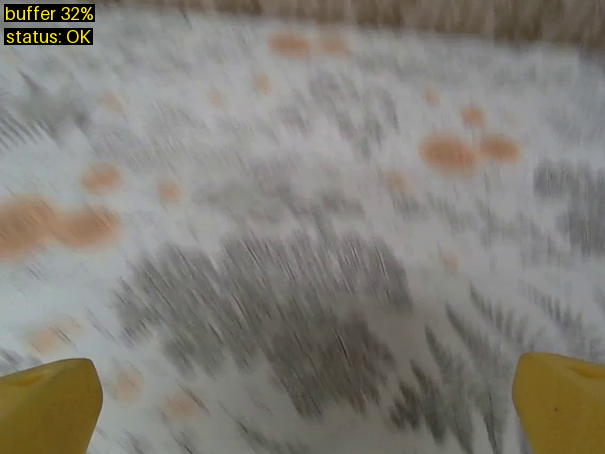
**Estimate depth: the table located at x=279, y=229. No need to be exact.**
~249 millimeters.

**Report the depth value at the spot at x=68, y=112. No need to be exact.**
~302 millimeters.

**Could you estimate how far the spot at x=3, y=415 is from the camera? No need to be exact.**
~67 millimeters.

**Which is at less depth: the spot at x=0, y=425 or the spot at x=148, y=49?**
The spot at x=0, y=425.

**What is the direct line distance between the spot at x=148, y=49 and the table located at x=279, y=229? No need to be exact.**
~224 millimeters.

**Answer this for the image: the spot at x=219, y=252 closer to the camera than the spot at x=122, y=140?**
Yes.

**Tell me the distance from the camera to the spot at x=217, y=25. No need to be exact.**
~390 millimeters.

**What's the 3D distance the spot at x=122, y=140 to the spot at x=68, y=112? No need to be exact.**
~55 millimeters.

